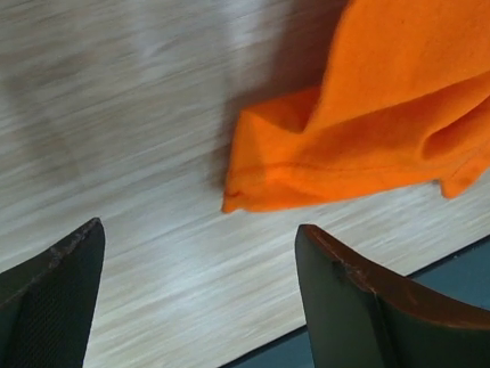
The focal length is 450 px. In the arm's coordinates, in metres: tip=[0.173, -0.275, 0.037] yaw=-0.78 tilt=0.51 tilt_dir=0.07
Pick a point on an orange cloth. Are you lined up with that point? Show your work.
Orange cloth: pixel (454, 56)
Going straight down, the gripper lands at: (178, 193)
Offset right in the picture: about 0.080 m
Offset up in the picture: about 0.054 m
Picture right, in the arm's axes = (cos(yaw), sin(yaw)) = (cos(-0.78), sin(-0.78)) = (0.711, -0.703)
Picture up, in the arm's axes = (-sin(yaw), cos(yaw)) = (0.703, 0.711)
Move = offset right * picture right + offset up * picture up = 0.080 * (0.711, -0.703) + 0.054 * (0.703, 0.711) = (0.095, -0.018) m
Goal = tip + move = (0.173, -0.275) + (0.095, -0.018) = (0.268, -0.293) m
Distance to move = sqrt(0.095^2 + (-0.018)^2) = 0.097 m
Lined up (within 0.02 m)? 0.097 >= 0.02, so no
